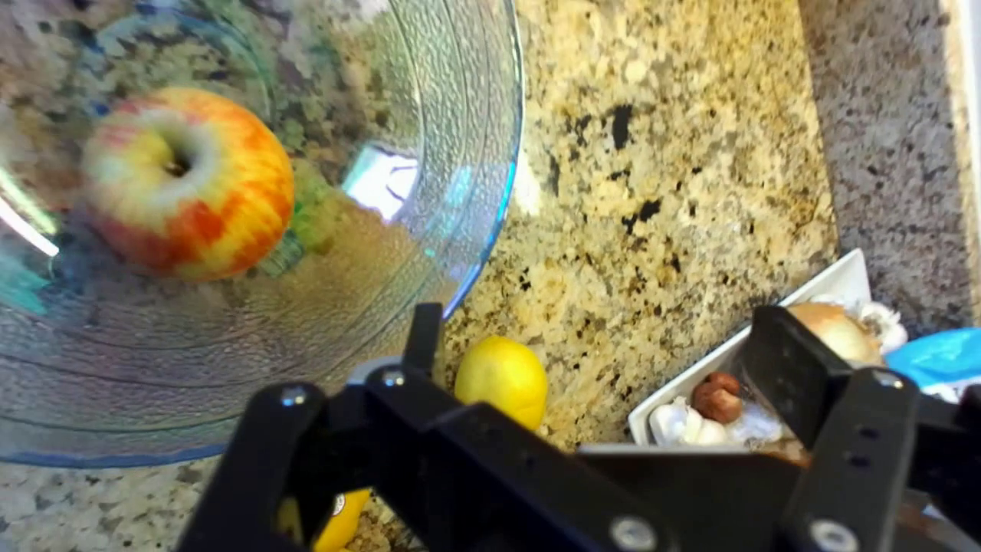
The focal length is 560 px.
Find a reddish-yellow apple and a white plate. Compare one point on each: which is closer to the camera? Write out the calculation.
Reddish-yellow apple: at (188, 184), depth ≈ 22.2 cm
White plate: at (851, 279), depth ≈ 50.0 cm
Comparison: 22.2 < 50.0
Closer to the camera: reddish-yellow apple
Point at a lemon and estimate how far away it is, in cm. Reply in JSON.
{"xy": [502, 379], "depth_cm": 33.3}
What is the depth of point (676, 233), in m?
0.439
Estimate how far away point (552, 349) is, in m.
0.407
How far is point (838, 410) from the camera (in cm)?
9.8
